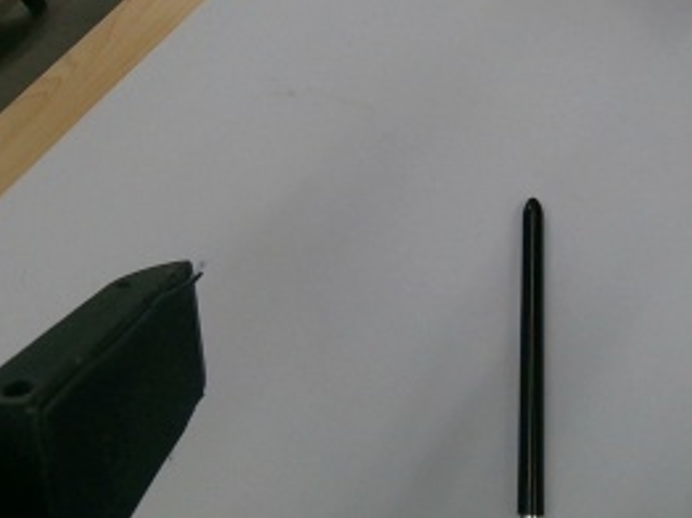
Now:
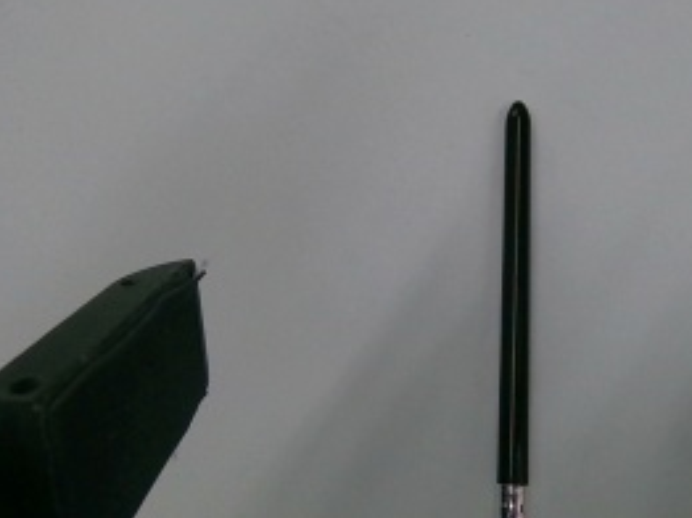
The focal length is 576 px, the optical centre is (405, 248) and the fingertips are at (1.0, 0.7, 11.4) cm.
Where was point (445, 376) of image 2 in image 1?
[471, 422]
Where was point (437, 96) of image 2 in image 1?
[465, 195]
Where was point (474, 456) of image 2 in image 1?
[496, 493]
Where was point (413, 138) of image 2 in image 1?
[445, 228]
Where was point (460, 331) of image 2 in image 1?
[484, 382]
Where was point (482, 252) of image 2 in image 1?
[502, 318]
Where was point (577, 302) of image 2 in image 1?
[585, 358]
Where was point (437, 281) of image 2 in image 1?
[464, 341]
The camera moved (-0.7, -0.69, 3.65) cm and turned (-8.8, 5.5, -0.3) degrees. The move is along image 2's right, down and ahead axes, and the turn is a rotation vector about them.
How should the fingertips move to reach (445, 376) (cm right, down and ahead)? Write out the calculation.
In image 1: (471, 422)
Lens distortion: small
With the camera's turn undone = (471, 422) rotated by (8.8, -5.5, 0.3) degrees = (413, 328)
Disparity in y = 328 - 376 = -48 px
Pixels from centre = 328 - 248 = 80 px
Depth = (focal length * move down - pixels from centre * move ahead) / disparity = (576 * (-0.69) - 80 * 3.65) / (-48) = (-397.44 - 292) / (-48) = -689.44 / (-48) = 14.4 cm
Right of the camera = (x - centre x) * depth / focal length = (445 - 405) * 14.4 / 576 = 1.0 cm
Down from the camera = (y - centre y) * depth / focal length = (376 - 248) * 14.4 / 576 = 3.2 cm
From the fingertips = (right, down, depth) - fingertips = (1.0, 3.2, 14.4) - (1.0, 0.7, 11.4) = (0.0, 2.5, 3.0) cm
Between the fingers? no
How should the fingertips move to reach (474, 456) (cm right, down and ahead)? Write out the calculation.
In image 1: (496, 493)
Lens distortion: small
With the camera's turn undone = (496, 493) rotated by (8.8, -5.5, 0.3) degrees = (436, 393)
Disparity in y = 393 - 456 = -63 px
Pixels from centre = 393 - 248 = 145 px
Depth = (focal length * move down - pixels from centre * move ahead) / disparity = (576 * (-0.69) - 145 * 3.65) / (-63) = (-397.44 - 529.25) / (-63) = -926.69 / (-63) = 14.7 cm
Right of the camera = (x - centre x) * depth / focal length = (474 - 405) * 14.7 / 576 = 1.8 cm
Down from the camera = (y - centre y) * depth / focal length = (456 - 248) * 14.7 / 576 = 5.3 cm
From the fingertips = (right, down, depth) - fingertips = (1.8, 5.3, 14.7) - (1.0, 0.7, 11.4) = (0.8, 4.6, 3.3) cm
Between the fingers? no
